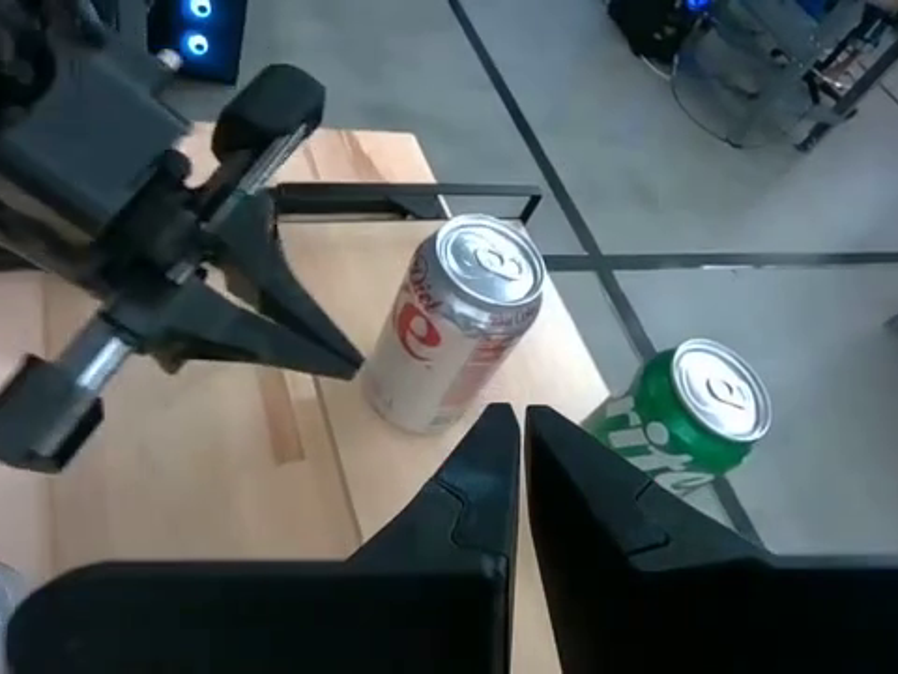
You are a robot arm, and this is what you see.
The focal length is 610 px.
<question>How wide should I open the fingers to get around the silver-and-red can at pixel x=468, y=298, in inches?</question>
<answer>Somewhere near 2.3 in.</answer>
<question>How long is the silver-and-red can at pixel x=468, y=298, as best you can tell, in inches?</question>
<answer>close to 5.0 in</answer>
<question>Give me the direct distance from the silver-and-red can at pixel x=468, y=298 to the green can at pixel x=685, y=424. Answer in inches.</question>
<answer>About 4.4 in apart.</answer>
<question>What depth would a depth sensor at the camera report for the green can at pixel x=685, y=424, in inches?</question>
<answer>Around 10.7 in.</answer>
